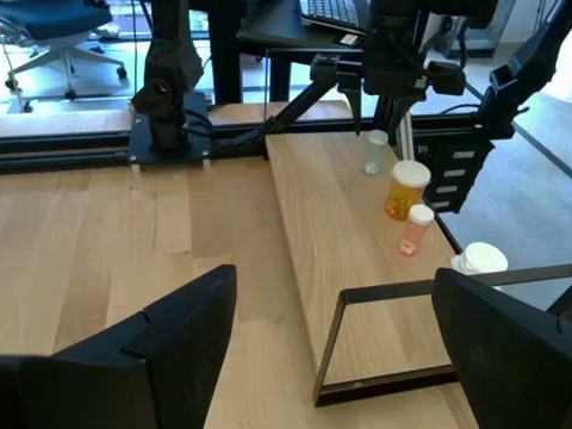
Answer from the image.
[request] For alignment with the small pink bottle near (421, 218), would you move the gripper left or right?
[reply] right
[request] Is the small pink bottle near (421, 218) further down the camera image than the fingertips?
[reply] no
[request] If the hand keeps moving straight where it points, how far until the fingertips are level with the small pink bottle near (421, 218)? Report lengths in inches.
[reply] around 11.7 inches
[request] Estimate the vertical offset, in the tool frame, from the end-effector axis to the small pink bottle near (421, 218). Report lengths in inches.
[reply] down: 3.4 inches
